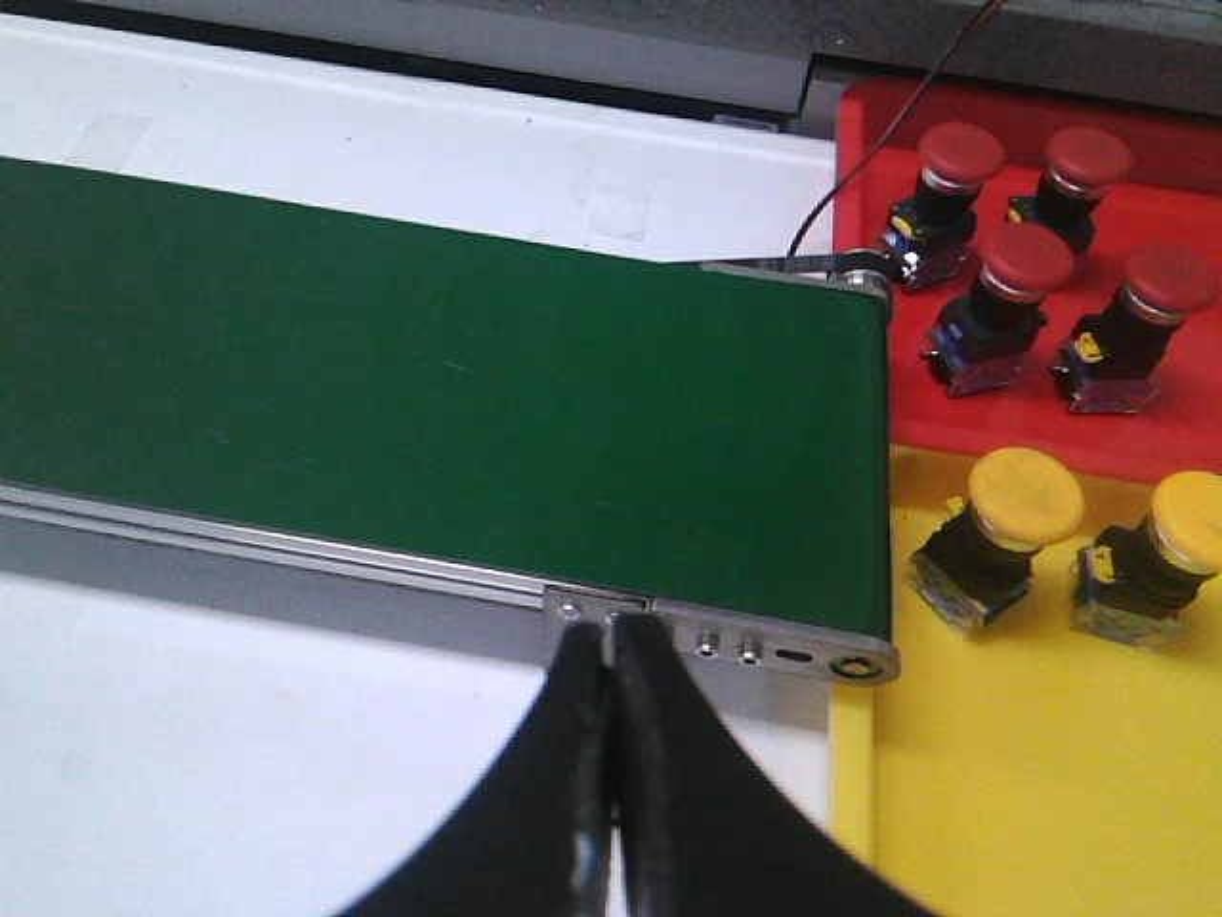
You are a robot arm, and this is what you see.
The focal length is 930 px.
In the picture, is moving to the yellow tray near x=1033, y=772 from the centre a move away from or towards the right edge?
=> Towards.
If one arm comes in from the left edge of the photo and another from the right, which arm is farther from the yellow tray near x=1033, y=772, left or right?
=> Left.
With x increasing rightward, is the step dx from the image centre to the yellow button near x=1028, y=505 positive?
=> Yes.
